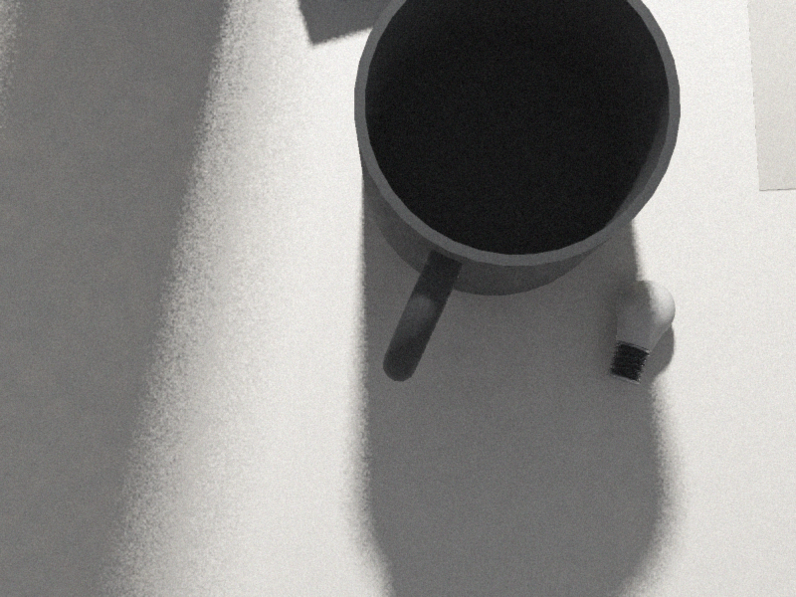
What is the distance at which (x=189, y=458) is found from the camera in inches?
20.88

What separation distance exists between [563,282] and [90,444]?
6.58 inches

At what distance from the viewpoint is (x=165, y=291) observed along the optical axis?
0.534 meters

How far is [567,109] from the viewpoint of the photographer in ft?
1.754

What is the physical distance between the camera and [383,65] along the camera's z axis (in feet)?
1.536

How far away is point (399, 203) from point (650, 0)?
16.2 cm

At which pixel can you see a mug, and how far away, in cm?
(507,141), 53.4 cm

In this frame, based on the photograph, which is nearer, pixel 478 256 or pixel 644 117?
pixel 478 256

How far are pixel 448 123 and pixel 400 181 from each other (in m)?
0.025

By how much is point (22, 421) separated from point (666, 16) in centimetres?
25.6

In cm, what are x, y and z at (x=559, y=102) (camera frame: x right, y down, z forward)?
(5.4, -6.6, 53.5)

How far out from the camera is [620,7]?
44.0 centimetres

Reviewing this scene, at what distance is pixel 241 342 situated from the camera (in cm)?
53.3

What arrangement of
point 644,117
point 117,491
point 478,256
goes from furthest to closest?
point 117,491 → point 644,117 → point 478,256

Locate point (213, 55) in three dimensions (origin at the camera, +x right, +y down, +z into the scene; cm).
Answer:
(-6.2, -8.2, 54.0)

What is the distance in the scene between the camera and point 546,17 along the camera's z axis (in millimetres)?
491

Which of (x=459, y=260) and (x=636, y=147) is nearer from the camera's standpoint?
(x=459, y=260)

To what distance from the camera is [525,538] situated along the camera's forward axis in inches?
20.80
